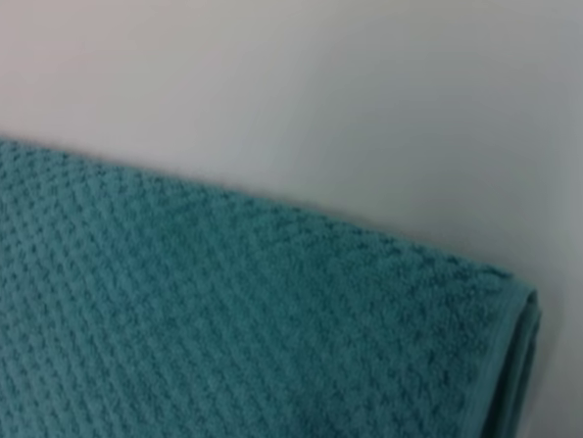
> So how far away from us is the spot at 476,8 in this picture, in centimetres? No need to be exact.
Approximately 23 centimetres.
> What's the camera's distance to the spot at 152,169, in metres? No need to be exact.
Approximately 0.25 metres.
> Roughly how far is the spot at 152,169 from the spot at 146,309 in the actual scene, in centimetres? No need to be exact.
Approximately 6 centimetres.
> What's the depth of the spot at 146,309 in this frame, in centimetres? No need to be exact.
Approximately 23 centimetres.
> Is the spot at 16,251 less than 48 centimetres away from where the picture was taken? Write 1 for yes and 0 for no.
1
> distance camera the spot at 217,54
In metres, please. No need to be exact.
Approximately 0.25 metres.
